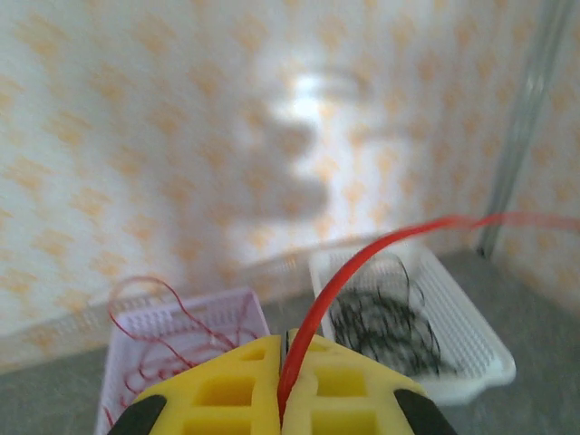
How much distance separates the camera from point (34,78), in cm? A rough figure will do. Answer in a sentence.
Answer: Point (34,78) lies at roughly 49 cm from the camera.
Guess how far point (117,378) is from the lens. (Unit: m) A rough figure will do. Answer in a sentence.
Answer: Looking through the camera, point (117,378) is about 0.55 m away.
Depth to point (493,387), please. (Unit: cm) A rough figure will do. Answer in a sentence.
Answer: In this image, the depth of point (493,387) is roughly 59 cm.
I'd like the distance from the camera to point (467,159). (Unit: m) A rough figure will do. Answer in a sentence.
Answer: From the viewpoint of this photo, point (467,159) is 0.83 m away.
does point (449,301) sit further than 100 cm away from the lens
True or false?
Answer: False.
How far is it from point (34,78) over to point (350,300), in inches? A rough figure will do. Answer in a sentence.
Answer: In the real scene, point (34,78) and point (350,300) are separated by 26 in, point to point.
